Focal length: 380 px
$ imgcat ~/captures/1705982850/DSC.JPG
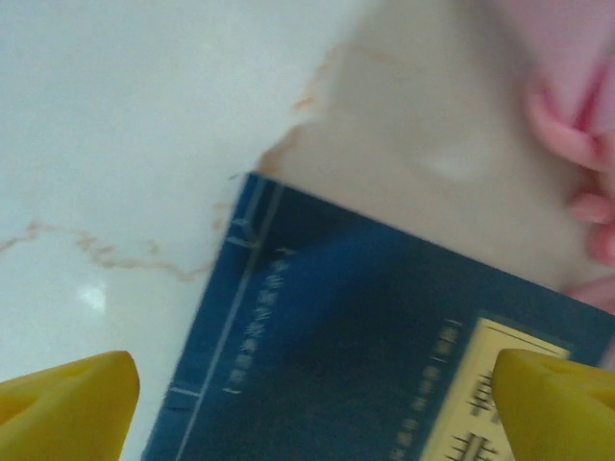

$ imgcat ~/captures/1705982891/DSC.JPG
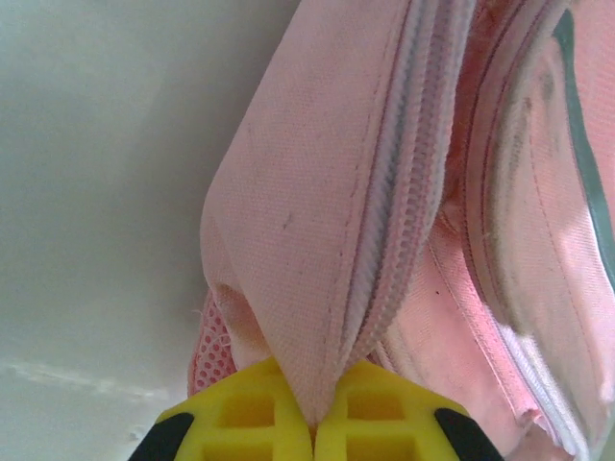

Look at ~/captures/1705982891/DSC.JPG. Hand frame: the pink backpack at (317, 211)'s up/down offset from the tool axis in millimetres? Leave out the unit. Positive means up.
43
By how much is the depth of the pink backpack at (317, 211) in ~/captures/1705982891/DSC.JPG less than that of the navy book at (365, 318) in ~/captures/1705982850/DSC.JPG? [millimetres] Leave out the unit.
49
